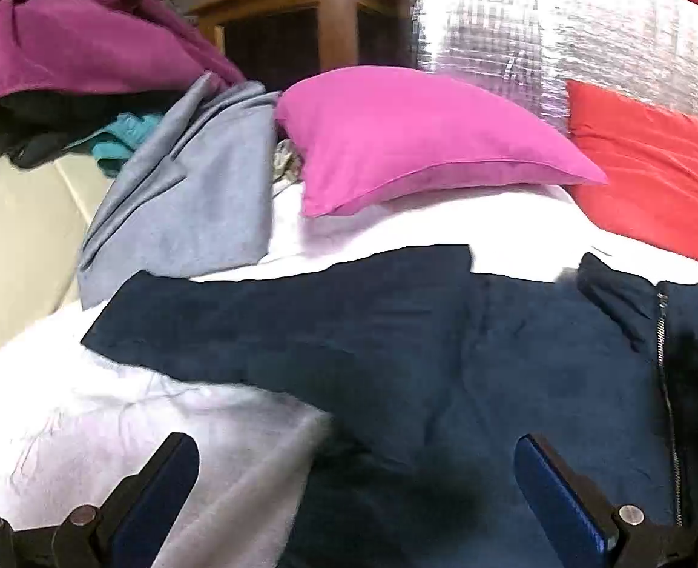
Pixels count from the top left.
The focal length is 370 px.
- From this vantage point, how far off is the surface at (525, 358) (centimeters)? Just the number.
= 24.8
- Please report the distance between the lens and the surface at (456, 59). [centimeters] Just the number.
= 75.3
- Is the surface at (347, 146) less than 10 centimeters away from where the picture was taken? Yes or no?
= no
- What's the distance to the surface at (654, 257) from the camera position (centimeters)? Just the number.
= 43.1
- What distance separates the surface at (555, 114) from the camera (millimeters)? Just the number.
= 710
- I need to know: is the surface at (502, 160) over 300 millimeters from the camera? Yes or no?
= yes
